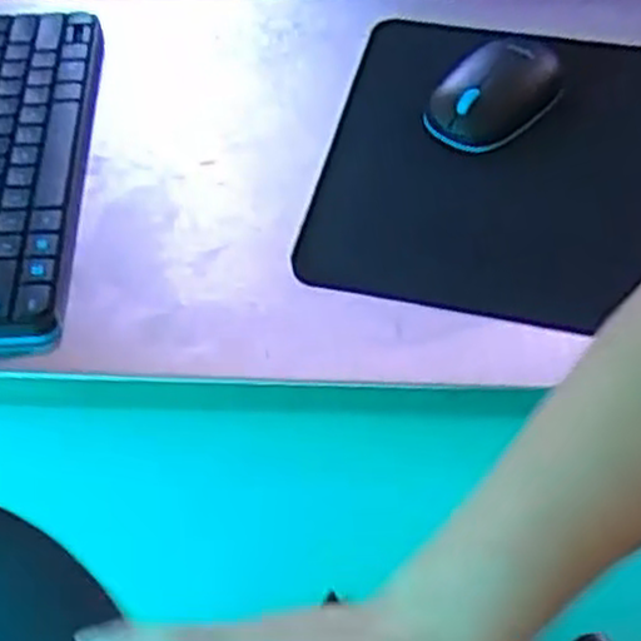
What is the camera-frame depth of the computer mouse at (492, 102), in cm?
58.7
